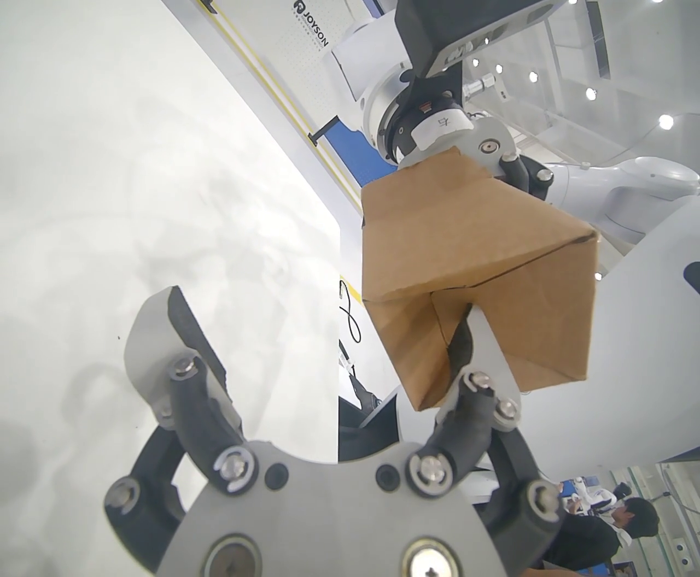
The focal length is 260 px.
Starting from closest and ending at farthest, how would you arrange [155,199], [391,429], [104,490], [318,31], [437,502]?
[437,502]
[104,490]
[155,199]
[391,429]
[318,31]

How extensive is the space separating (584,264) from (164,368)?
14.5 centimetres

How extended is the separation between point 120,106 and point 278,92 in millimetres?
2926

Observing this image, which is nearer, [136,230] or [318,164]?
[136,230]

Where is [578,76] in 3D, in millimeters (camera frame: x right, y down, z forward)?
(3652, -3241, 3465)

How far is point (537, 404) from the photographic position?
335mm

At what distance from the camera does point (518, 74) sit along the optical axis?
4452mm

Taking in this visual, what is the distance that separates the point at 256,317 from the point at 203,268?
8.2cm

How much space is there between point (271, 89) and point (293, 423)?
3.104 meters

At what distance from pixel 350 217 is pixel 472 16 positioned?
285.1 centimetres

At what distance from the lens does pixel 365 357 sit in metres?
1.811

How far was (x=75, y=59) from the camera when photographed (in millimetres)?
233

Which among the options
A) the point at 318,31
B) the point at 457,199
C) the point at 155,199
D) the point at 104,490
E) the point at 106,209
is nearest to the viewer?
the point at 457,199

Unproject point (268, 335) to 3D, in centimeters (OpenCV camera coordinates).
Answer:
(-8.2, 5.3, 32.4)

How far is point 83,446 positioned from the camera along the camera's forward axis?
0.147 meters

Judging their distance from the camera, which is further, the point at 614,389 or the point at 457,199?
the point at 614,389

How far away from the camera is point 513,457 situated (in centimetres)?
7.0

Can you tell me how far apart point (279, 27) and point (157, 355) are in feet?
10.363

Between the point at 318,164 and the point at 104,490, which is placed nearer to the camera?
the point at 104,490

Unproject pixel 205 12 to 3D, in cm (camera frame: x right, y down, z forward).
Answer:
(-108.4, -237.2, 200.2)

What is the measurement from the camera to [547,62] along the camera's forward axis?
378.7 centimetres

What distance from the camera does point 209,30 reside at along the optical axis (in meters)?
1.961

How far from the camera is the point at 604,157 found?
3697mm
